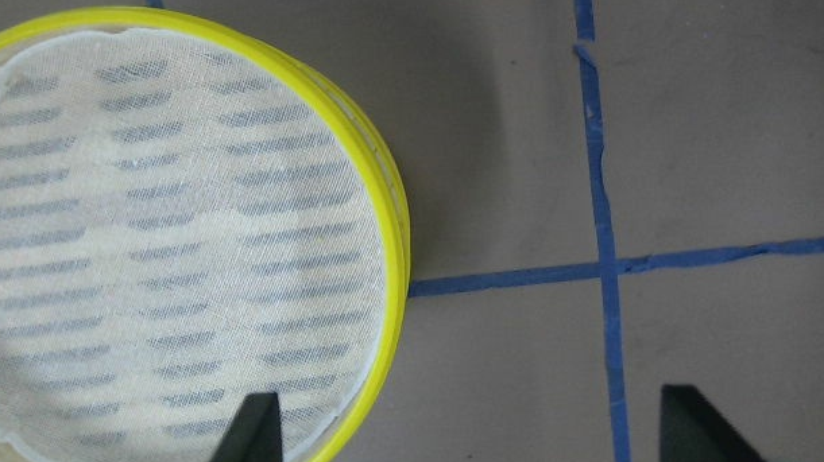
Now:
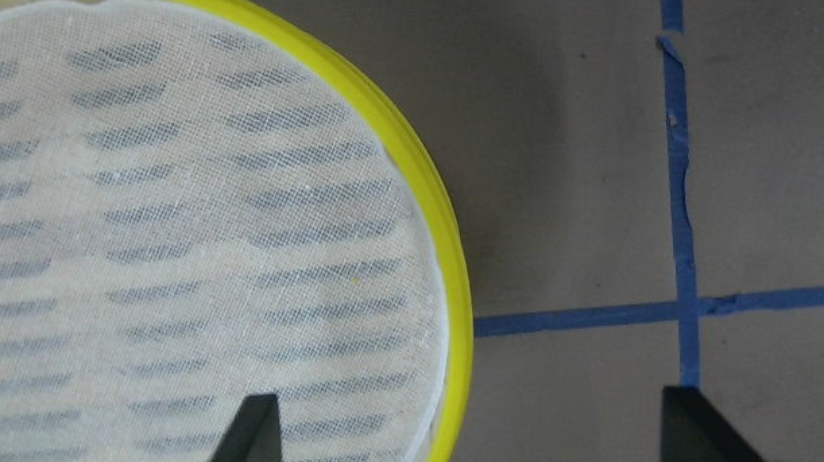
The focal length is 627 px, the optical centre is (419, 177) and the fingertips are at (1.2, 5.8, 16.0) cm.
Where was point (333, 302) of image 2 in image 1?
[304, 256]
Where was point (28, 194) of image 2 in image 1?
[68, 178]
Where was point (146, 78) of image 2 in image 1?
[156, 88]
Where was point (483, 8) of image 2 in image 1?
[430, 25]
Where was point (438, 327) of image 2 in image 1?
[383, 273]
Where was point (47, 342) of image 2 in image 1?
[84, 292]
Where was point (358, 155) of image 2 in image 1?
[320, 143]
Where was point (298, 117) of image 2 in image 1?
[273, 115]
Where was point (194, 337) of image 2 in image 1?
[197, 285]
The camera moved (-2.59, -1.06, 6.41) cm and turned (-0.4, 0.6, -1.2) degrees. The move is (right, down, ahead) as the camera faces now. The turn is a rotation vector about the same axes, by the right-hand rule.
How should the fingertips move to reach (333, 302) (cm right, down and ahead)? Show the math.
Match in image 1: (304, 256)
Lens distortion: small
With the camera's turn undone = (304, 256) rotated by (0.4, -0.6, 1.2) degrees = (296, 249)
Disparity in y = 249 - 302 = -53 px
Pixels from centre = 249 - 177 = 72 px
Depth = (focal length * move down - pixels from centre * move ahead) / disparity = (627 * (-1.06) - 72 * 6.41) / (-53) = (-664.62 - 461.52) / (-53) = -1126.14 / (-53) = 21.2 cm
Right of the camera = (x - centre x) * depth / focal length = (333 - 419) * 21.2 / 627 = -2.9 cm
Down from the camera = (y - centre y) * depth / focal length = (302 - 177) * 21.2 / 627 = 4.2 cm
Offset = (right, down, depth) - fingertips = (-2.9, 4.2, 21.2) - (1.2, 5.8, 16.0) = (-4.1, -1.6, 5.2) cm
Between the fingers? no
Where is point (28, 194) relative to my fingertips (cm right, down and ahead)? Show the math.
Match in image 1: (68, 178)
Lens distortion: small
With the camera's turn undone = (68, 178) rotated by (0.4, -0.6, 1.2) degrees = (59, 166)
Disparity in x = 59 - 28 = 31 px
Pixels from centre = 59 - 419 = -360 px
Depth = (focal length * move right - pixels from centre * move ahead) / disparity = (627 * (-2.59) - (-360) * 6.41) / 31 = (-1623.93 - (-2307.6)) / 31 = 683.67 / 31 = 22.1 cm
Right of the camera = (x - centre x) * depth / focal length = (28 - 419) * 22.1 / 627 = -13.8 cm
Down from the camera = (y - centre y) * depth / focal length = (194 - 177) * 22.1 / 627 = 0.6 cm
Offset = (right, down, depth) - fingertips = (-13.8, 0.6, 22.1) - (1.2, 5.8, 16.0) = (-15.0, -5.2, 6.1) cm
Between the fingers? no
